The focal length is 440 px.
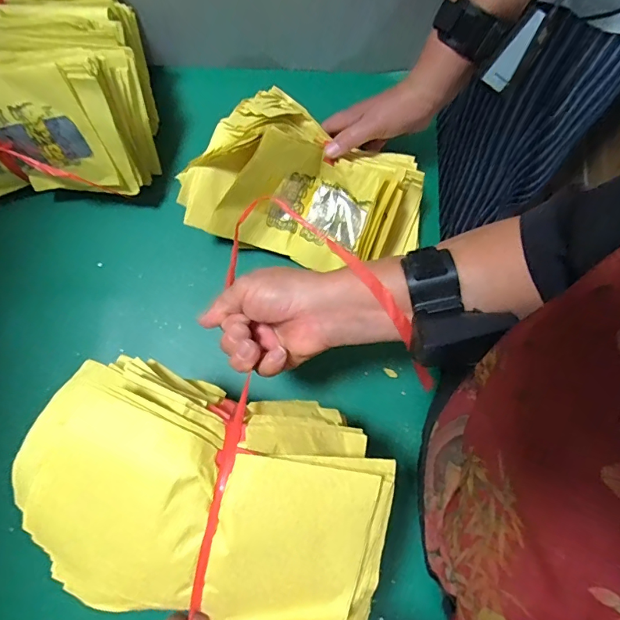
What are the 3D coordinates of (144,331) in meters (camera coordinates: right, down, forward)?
(-0.191, 0.024, 0.510)

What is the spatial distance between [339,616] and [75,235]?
1.599 feet

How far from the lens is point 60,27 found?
0.434m

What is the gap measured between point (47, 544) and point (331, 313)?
0.802ft

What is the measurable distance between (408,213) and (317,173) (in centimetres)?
11.1

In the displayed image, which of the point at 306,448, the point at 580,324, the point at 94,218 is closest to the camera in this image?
the point at 580,324

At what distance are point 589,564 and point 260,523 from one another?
173mm

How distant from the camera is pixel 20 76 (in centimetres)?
40.5

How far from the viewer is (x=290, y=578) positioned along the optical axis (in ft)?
0.930

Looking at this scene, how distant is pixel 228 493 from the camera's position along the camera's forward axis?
0.901 ft

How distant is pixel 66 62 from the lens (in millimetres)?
400

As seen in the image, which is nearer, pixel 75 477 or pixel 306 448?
pixel 75 477

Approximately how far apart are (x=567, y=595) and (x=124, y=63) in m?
0.535

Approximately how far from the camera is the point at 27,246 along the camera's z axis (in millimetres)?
532

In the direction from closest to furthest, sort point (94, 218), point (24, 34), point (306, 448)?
point (306, 448), point (24, 34), point (94, 218)

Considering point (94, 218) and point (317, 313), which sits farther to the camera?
point (94, 218)

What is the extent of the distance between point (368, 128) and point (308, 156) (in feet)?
0.227

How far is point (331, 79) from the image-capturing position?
0.579m

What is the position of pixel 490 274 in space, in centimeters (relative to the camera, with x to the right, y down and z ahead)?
(12.5, -2.5, 30.7)

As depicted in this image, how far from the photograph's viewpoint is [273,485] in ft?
0.901

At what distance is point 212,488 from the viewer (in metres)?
0.273

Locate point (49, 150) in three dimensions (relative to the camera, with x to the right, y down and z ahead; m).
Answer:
(-0.268, -0.164, 0.456)

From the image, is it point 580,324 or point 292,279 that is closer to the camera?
point 580,324
